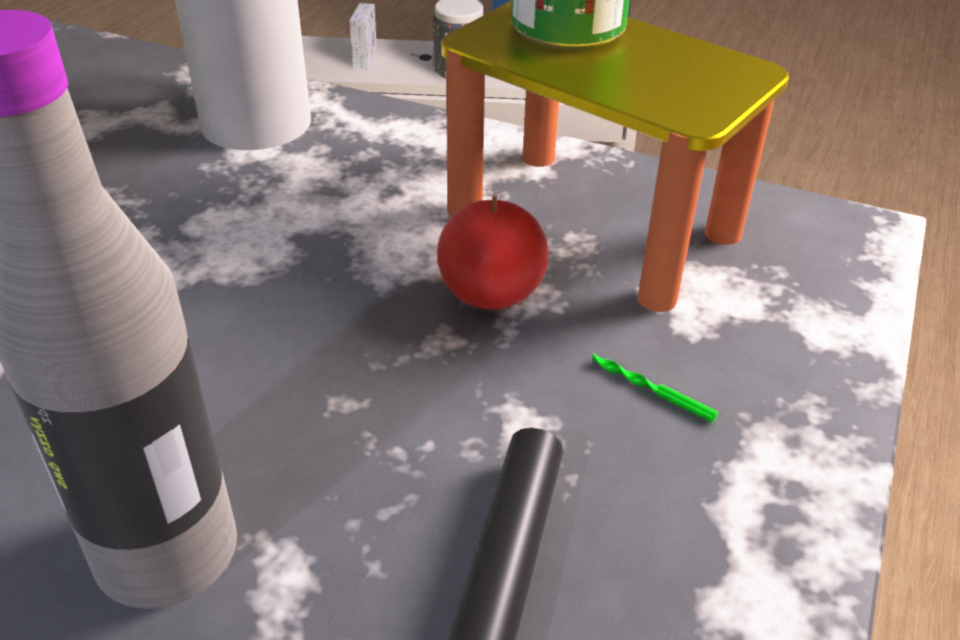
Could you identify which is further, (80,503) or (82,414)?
(80,503)

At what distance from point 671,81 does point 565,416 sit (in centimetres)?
18.4

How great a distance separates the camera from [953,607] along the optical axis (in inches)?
56.48

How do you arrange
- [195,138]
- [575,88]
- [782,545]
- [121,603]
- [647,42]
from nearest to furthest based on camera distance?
1. [121,603]
2. [782,545]
3. [575,88]
4. [647,42]
5. [195,138]

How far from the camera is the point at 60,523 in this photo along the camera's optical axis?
41.6cm

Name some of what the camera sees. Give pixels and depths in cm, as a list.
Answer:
- bottle (100,349): 29.7 cm

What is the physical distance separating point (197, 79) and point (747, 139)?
13.95 inches

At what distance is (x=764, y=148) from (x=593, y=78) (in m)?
2.067

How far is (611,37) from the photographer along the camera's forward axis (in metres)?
0.525

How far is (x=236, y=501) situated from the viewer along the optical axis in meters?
0.427

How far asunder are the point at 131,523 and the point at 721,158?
0.373 meters

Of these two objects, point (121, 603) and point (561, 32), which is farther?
point (561, 32)

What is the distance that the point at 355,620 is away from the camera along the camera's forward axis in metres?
0.383

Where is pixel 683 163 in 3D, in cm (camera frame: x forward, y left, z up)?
(46.7, -10.0, 7.7)

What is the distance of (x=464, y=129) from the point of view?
551mm

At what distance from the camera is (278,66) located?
24.53 inches

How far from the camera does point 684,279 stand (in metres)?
0.552

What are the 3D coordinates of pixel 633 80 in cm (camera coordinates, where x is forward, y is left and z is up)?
(49.9, -8.0, 12.5)
